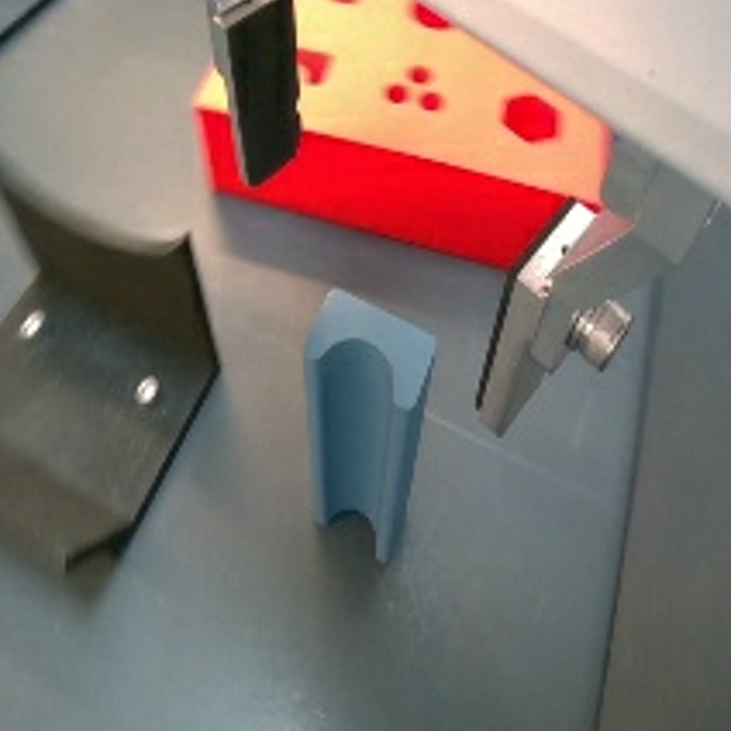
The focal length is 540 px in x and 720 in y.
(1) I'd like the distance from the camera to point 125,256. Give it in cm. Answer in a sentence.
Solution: I'd estimate 24.4 cm.
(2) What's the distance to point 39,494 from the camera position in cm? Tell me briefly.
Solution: Somewhere near 22.9 cm.
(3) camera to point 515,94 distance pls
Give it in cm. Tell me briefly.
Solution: 31.3 cm, roughly.
